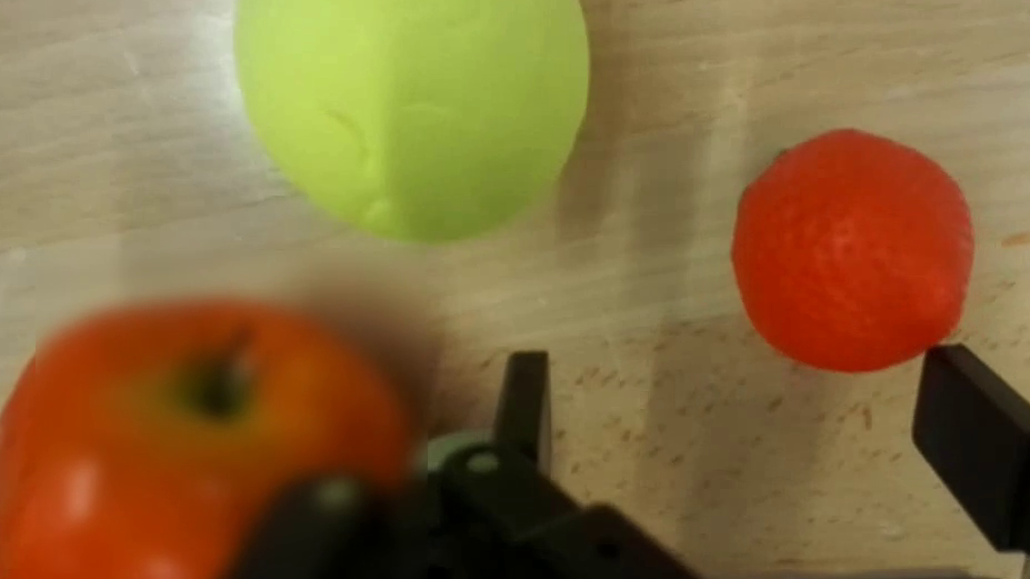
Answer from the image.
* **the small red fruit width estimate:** 41mm.
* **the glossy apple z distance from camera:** 139mm.
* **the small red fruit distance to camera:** 134mm.
